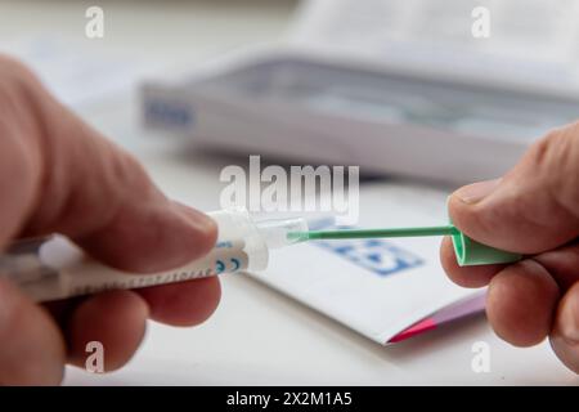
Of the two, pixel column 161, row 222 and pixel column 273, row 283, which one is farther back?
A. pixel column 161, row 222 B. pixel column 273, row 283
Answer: B
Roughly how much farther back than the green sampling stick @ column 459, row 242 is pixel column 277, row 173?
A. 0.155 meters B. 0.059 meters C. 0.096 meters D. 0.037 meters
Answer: A
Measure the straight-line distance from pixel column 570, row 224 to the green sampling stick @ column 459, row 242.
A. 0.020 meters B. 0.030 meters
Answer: B
